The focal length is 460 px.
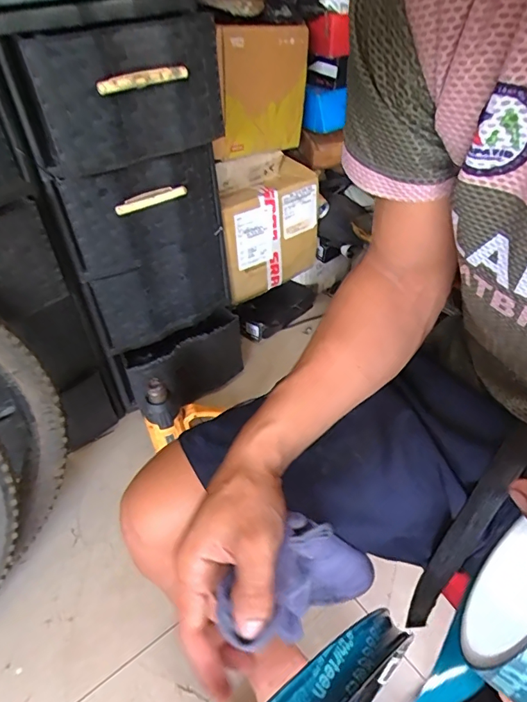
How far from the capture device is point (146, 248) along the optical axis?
944mm

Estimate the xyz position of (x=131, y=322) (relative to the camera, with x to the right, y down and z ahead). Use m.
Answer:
(-0.294, -0.064, 1.029)

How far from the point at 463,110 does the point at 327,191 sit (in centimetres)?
106.9

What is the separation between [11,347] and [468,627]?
737mm

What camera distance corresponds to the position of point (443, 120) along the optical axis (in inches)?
10.14

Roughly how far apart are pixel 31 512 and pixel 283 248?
2.634ft

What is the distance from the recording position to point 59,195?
81.2 cm

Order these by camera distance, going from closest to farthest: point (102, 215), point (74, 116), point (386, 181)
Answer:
point (386, 181), point (74, 116), point (102, 215)

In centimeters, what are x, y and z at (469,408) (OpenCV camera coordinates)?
(19.0, 5.3, 42.6)

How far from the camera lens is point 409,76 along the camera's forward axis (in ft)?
0.840

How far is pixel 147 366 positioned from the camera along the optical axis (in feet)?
3.373

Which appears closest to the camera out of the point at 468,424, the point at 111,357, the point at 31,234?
the point at 468,424

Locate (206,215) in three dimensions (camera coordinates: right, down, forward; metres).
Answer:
(-0.122, -0.288, 0.982)

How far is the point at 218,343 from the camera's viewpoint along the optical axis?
1120mm

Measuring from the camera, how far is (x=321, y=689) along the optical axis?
304mm

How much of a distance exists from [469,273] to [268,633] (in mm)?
274

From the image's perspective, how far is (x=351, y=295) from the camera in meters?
0.407

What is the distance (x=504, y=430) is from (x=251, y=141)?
33.44 inches

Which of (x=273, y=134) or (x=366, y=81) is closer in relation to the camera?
(x=366, y=81)

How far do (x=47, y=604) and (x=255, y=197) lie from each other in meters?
0.937

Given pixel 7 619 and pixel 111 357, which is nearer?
pixel 7 619

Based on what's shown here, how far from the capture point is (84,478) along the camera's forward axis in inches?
41.05

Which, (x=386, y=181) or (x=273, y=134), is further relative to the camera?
(x=273, y=134)
